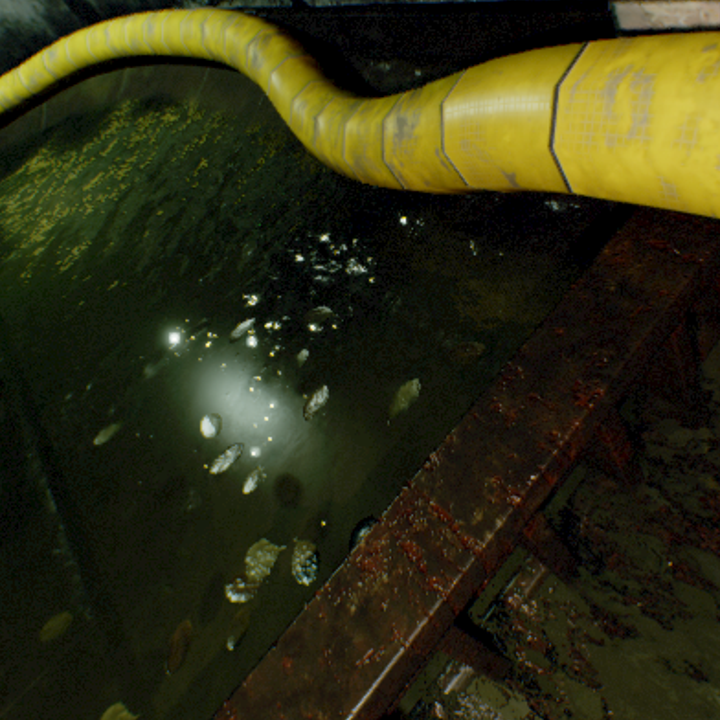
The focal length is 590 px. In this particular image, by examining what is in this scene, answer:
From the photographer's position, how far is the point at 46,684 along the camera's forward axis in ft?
7.99

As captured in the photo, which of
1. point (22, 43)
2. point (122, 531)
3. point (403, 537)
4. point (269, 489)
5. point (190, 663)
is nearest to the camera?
point (403, 537)

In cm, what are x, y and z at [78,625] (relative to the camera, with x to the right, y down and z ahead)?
(-108, 101, 254)

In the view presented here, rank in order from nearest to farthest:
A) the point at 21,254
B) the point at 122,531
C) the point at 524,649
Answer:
the point at 524,649
the point at 122,531
the point at 21,254

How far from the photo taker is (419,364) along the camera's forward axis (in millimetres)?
2567

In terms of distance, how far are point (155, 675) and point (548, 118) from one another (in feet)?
7.72

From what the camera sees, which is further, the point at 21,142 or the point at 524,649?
the point at 21,142

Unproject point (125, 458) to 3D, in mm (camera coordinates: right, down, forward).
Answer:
(-1182, 480, 3211)

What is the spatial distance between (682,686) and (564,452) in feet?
2.56

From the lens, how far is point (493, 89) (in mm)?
1563

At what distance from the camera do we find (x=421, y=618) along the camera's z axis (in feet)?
3.97

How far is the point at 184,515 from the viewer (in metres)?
2.77

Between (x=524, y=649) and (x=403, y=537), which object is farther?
(x=524, y=649)

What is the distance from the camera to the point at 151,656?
2440 millimetres

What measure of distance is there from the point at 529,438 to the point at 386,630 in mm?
485

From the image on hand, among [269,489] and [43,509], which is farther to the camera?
[43,509]

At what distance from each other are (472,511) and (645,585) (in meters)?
0.78

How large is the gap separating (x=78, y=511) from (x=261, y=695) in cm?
221

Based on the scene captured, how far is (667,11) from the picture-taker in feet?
4.32

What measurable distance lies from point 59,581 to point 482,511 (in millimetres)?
2196

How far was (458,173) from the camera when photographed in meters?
1.87

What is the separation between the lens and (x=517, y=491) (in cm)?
124

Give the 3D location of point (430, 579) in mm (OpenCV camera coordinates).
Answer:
(150, 437, 1241)
